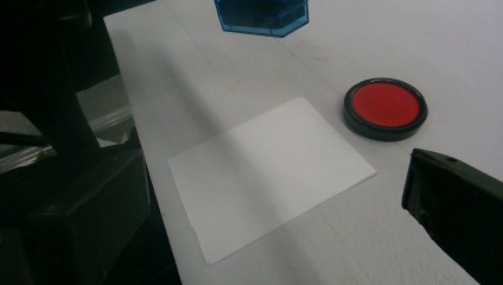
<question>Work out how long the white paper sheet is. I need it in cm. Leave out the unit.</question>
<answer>14.6</answer>
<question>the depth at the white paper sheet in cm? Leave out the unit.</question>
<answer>21.6</answer>
